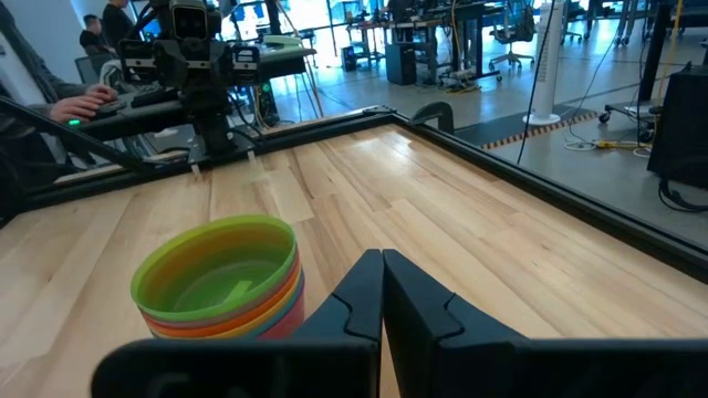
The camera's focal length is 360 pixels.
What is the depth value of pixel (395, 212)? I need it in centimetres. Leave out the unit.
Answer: 45.5
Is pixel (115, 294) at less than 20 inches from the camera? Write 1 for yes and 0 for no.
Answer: 1
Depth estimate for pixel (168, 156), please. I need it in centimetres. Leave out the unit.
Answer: 73.9
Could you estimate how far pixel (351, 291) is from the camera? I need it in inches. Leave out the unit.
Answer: 3.0
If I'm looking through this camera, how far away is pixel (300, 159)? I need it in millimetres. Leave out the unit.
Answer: 671
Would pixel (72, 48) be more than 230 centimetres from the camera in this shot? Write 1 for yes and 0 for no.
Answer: 1
